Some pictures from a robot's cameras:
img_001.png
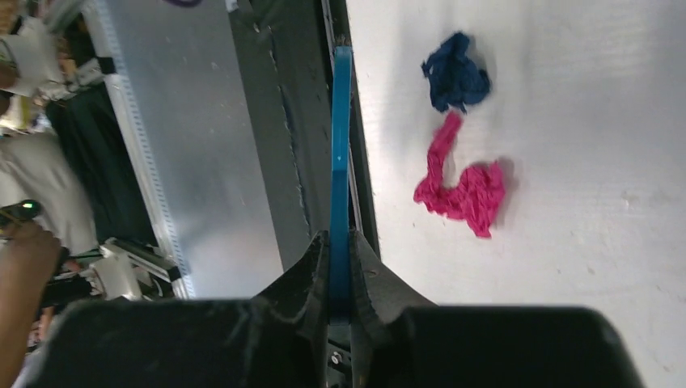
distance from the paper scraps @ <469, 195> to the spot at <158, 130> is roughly 531 mm
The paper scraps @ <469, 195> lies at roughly 256 mm from the camera.
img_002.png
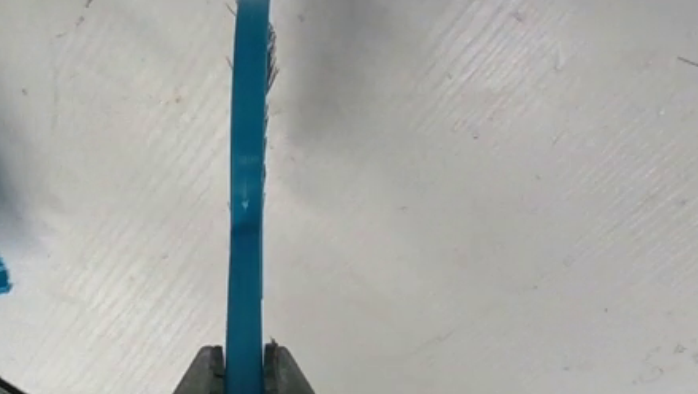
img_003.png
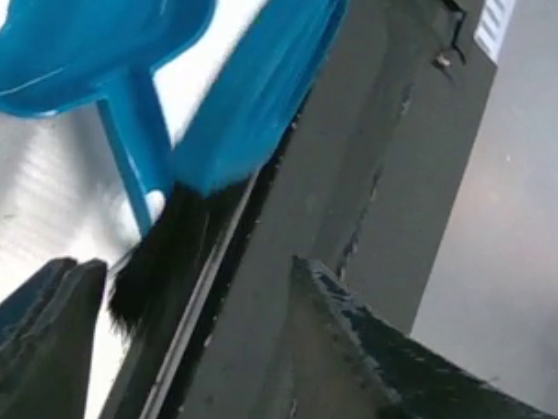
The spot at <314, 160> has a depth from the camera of 384 mm.
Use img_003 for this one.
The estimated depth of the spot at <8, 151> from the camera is 268 mm.
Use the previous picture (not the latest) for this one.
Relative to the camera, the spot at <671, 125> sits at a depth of 287 mm.
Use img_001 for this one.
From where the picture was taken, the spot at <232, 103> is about 425 mm away.
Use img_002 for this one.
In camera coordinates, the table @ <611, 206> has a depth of 303 mm.
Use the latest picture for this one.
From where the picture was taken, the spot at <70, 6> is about 280 mm away.
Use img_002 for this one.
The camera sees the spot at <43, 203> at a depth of 321 mm.
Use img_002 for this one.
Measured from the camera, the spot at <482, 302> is 327 mm away.
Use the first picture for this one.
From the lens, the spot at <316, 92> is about 337 mm away.
